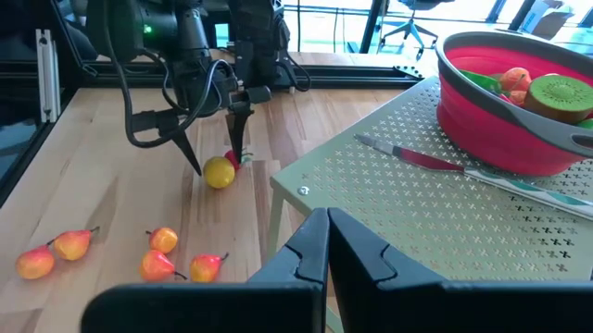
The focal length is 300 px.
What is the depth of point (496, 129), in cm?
25.6
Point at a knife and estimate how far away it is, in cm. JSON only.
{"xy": [575, 206], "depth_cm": 26.3}
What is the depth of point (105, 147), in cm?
46.5
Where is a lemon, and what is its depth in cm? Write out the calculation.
Position in the image: (219, 169)
Endpoints: (219, 156), (219, 188)
Span in pixels = 188 − 156 = 32 px
True span ≈ 4.4 cm
Distance from the camera = focal length × true span / span in pixels = 300 × 4.4 / 32 = 41.2 cm
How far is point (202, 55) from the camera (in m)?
0.364
